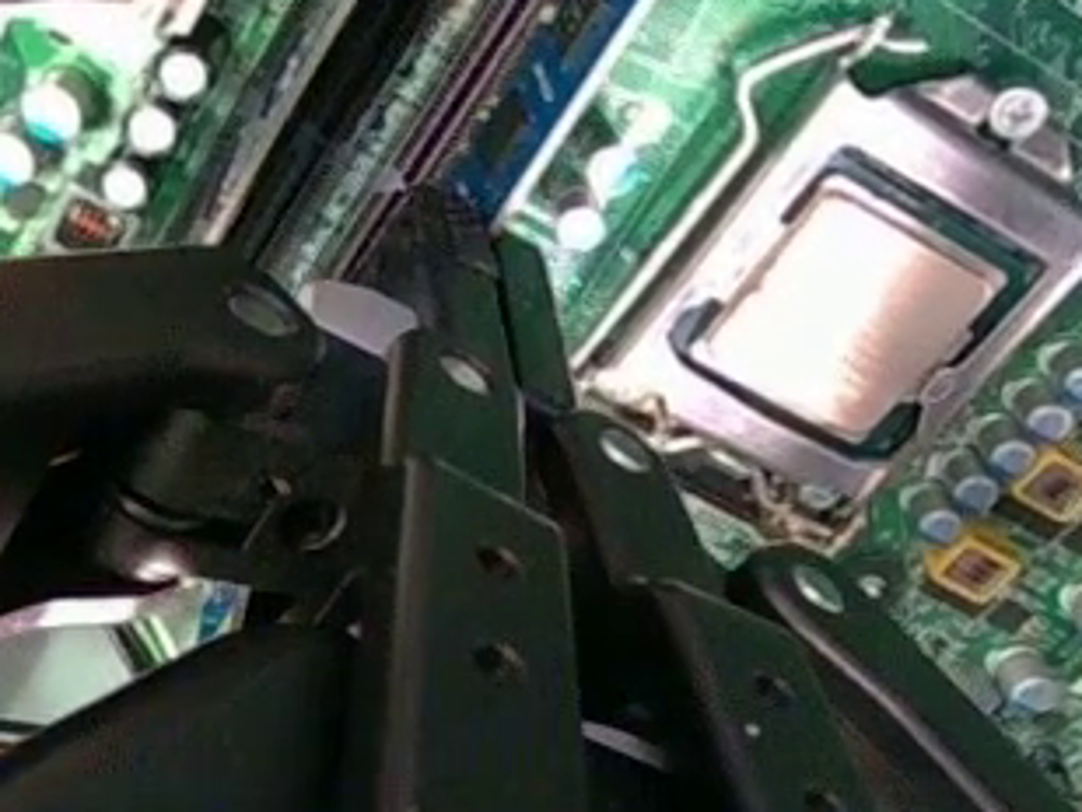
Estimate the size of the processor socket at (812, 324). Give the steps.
True span ≈ 5.6 cm
Endpoints: (702, 441), (986, 141)
Span in pixels = √((986 − 702)² + (441 − 141)²) = 413 px
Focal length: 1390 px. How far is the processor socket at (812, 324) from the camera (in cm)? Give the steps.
Distance from the camera = focal length × true span ÷ span in pixels = 1390 × 5.6 ÷ 413 = 18.8 cm
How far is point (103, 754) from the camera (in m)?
0.076
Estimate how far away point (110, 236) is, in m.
0.190
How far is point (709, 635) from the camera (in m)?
0.100
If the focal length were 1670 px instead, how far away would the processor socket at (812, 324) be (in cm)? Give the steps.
Distance from the camera = focal length × true span ÷ span in pixels = 1670 × 5.6 ÷ 413 = 22.6 cm
